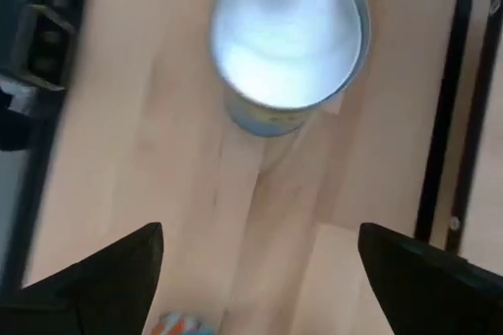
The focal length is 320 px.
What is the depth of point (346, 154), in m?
0.223
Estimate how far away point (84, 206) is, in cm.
22.6
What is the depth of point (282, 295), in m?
0.227
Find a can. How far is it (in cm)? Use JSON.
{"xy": [287, 59], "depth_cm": 12.4}
